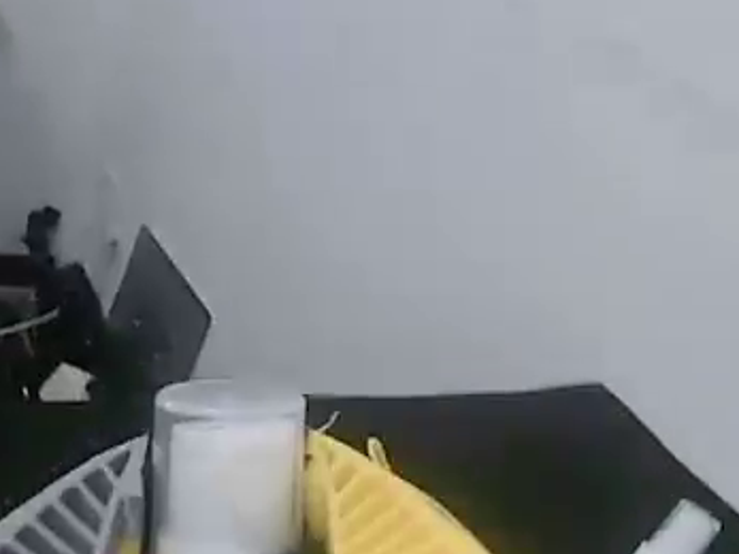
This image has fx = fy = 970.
Operator: From the camera's point of view, which is nearer: the surface at <252, 128> or the surface at <365, 99>?
A: the surface at <365, 99>
B: the surface at <252, 128>
Robot: A
Operator: distance camera the surface at <190, 226>
A: 67 cm
B: 137 cm
Robot: B
Operator: I need to know: is the surface at <311, 24> over 50 cm from the camera?
A: Yes
B: No
Robot: A
Operator: For this image, determine the depth of the surface at <326, 13>.
A: 303 cm
B: 181 cm
C: 108 cm
D: 508 cm
Robot: C
